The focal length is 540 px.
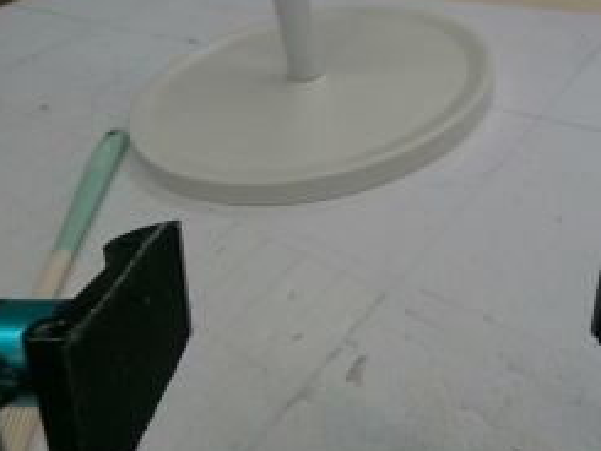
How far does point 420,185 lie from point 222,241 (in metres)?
0.09

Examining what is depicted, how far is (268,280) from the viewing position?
0.20 meters

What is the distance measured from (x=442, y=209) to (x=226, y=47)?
0.21 m

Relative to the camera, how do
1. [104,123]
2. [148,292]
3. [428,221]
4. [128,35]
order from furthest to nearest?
[128,35] > [104,123] > [428,221] > [148,292]

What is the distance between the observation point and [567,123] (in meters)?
0.24

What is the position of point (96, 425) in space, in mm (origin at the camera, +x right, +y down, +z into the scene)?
(-26, 25, 69)

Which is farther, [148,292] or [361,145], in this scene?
[361,145]

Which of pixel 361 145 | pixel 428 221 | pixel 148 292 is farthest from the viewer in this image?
pixel 361 145

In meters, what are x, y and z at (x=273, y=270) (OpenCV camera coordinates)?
(-0.010, 0.017, 0.205)

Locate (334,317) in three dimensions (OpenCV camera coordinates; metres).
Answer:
(0.012, 0.032, 0.182)

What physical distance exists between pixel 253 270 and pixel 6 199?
0.524 ft

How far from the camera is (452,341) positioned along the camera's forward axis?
0.16m

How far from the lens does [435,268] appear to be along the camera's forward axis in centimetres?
19.0

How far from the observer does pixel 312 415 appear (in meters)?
0.16

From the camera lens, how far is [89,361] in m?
0.07

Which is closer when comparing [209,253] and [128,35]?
[209,253]

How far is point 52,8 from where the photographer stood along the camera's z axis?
1.858 feet

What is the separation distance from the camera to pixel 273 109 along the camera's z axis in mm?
281

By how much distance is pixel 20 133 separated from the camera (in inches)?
13.58

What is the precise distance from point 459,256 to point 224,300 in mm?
88

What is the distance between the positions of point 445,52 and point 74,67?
0.28 metres

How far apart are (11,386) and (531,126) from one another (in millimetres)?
238

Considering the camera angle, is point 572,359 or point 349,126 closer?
point 572,359
